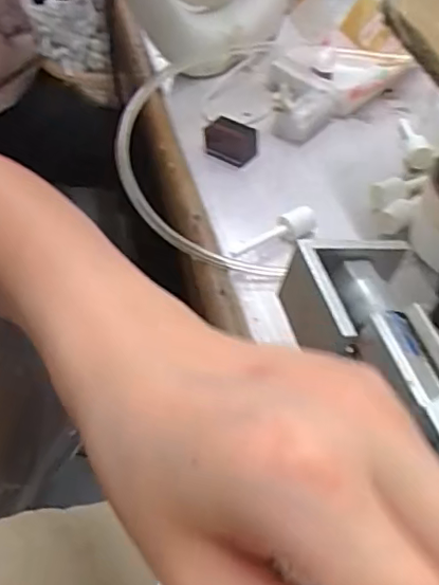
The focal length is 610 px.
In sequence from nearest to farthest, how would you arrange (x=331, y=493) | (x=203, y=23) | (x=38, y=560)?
(x=331, y=493) < (x=38, y=560) < (x=203, y=23)

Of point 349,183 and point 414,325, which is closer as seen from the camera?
point 414,325

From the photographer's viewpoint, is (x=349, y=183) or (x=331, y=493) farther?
(x=349, y=183)

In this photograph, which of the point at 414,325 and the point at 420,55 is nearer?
the point at 414,325

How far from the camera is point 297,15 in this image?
0.567 m

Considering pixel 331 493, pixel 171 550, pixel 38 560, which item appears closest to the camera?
pixel 331 493

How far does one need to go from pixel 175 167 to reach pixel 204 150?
4.2 cm

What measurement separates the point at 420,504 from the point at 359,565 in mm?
19

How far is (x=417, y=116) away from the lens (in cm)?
50.5

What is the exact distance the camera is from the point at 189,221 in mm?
438

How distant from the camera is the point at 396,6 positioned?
13.29 inches

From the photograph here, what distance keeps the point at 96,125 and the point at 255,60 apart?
0.485 meters

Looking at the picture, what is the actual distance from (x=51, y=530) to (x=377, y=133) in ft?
1.315

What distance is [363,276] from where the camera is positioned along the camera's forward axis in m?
0.288

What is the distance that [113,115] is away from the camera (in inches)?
38.12

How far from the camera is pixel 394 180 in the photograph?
0.430 m

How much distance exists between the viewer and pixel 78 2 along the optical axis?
1023 millimetres

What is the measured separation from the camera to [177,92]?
1.838 feet

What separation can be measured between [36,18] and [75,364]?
3.146ft

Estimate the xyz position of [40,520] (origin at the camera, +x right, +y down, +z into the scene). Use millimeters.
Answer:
(-136, 174, 462)

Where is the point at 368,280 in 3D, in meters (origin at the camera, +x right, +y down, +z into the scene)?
(0.072, -0.006, 0.289)

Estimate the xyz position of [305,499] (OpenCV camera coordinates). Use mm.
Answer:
(16, 39, 114)

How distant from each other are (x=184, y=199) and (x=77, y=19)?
65.6 cm
